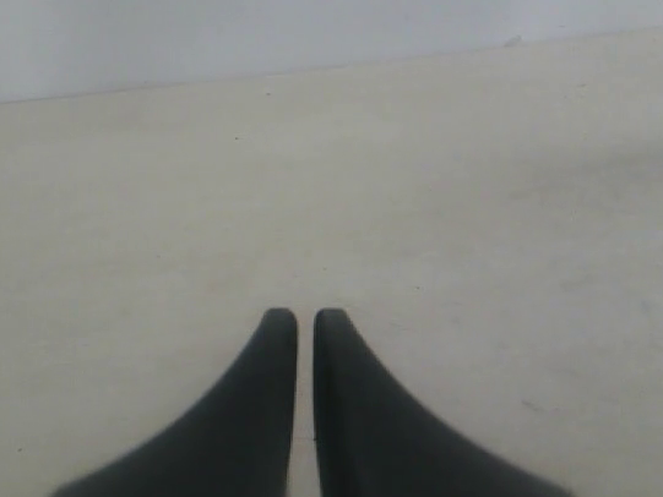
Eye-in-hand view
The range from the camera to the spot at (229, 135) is 22.2 inches.
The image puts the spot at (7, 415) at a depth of 12.8 inches.
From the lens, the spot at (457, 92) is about 23.9 inches away.
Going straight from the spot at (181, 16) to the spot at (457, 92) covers 11.7 inches.
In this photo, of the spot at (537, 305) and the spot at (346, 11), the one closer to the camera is the spot at (537, 305).
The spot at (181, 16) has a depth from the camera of 24.2 inches.
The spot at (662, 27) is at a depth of 27.8 inches.
